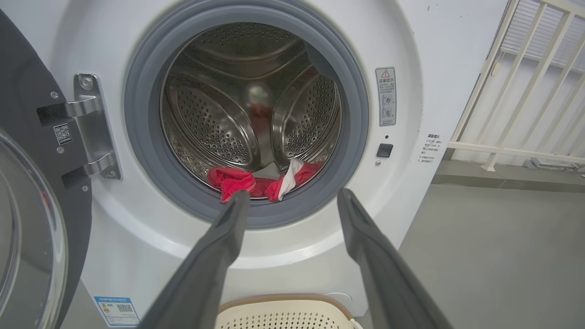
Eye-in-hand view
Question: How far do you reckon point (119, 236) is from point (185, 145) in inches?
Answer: 14.4

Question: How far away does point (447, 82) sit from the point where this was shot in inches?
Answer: 11.8

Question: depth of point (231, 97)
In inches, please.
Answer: 25.0

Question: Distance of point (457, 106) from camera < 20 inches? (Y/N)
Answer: Y.

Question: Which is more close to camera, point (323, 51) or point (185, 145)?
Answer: point (323, 51)

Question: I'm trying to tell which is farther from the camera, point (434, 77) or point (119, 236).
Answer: point (119, 236)

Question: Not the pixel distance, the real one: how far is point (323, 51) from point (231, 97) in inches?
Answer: 16.8

